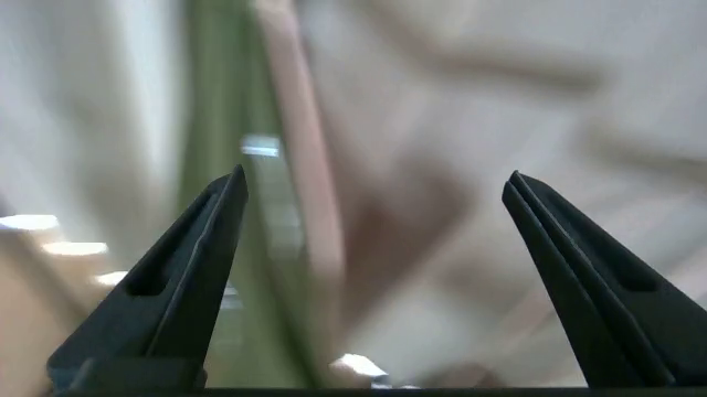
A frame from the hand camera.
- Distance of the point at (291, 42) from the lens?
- 33.1 cm
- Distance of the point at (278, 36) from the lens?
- 32.5 cm
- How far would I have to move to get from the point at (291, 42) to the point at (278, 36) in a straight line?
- 1.2 cm
